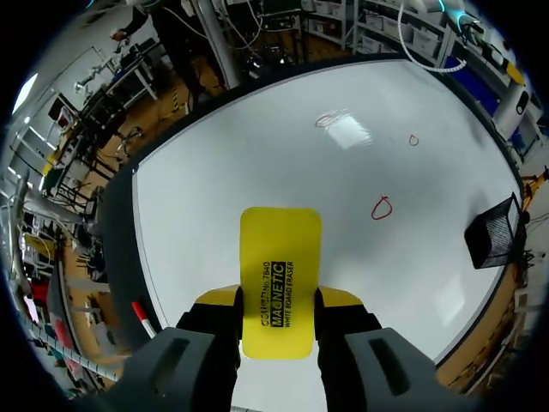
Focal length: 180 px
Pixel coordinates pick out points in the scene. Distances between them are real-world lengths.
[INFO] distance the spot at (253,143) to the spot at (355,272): 9.0 inches.
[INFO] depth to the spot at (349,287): 7.1 inches.
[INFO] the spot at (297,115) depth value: 10.7 inches.
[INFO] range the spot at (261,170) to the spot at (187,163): 5.4 inches.
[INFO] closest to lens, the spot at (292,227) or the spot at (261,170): The spot at (292,227).
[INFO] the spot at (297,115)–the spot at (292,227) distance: 9.5 inches.
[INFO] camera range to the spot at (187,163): 10.8 inches.
